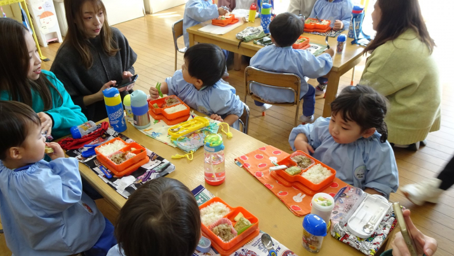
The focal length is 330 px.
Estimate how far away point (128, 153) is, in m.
1.541
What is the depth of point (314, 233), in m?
1.094
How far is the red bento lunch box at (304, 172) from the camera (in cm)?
142.0
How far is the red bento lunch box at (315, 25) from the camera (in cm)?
314.5
